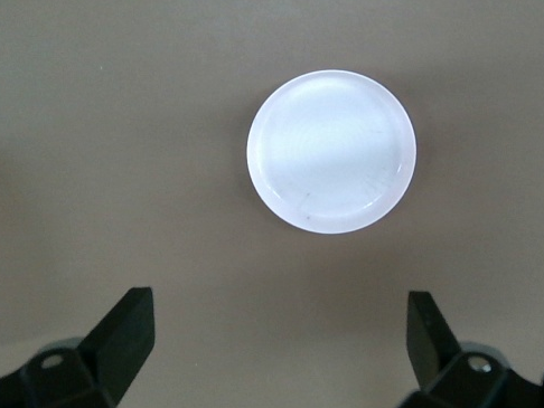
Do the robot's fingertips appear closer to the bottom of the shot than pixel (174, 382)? no
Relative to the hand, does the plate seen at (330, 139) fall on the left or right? right
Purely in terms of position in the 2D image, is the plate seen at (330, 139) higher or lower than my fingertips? higher
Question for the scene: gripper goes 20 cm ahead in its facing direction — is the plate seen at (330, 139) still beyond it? yes
